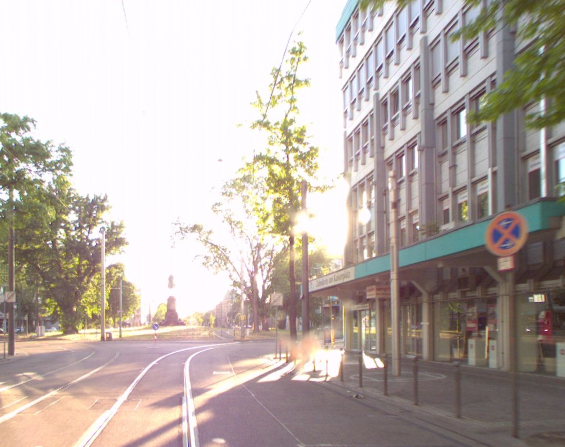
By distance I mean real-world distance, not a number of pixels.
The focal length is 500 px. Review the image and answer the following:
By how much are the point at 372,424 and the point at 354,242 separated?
2270cm

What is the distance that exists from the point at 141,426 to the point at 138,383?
19.3ft

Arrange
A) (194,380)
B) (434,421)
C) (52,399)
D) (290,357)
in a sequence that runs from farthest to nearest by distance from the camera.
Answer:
(290,357)
(194,380)
(52,399)
(434,421)

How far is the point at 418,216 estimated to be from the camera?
23.2 m

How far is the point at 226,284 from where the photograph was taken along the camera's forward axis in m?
72.1

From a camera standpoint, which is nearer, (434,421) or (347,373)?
(434,421)

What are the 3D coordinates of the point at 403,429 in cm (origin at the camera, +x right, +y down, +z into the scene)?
(176, 301, 748)

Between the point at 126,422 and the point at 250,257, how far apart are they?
198ft

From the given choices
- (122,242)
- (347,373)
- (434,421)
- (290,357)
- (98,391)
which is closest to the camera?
(434,421)

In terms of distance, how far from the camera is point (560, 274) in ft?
47.6

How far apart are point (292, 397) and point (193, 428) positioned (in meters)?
3.97

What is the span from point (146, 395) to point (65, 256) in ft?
162

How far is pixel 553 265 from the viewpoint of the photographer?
50.0 feet

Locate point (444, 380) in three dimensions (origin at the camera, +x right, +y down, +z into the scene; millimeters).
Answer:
(4051, 4027, 13410)

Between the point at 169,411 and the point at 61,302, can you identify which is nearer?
the point at 169,411

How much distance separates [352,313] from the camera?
1159 inches

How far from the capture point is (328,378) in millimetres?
14901

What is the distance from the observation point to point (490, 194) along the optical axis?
59.4 ft

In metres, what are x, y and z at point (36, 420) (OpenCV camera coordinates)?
(-3.93, 3.06, 7.06)

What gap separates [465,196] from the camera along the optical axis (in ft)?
65.1

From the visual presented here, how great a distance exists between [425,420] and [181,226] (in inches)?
2200

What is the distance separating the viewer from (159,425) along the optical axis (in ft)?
23.3

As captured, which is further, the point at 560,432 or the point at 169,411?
the point at 169,411
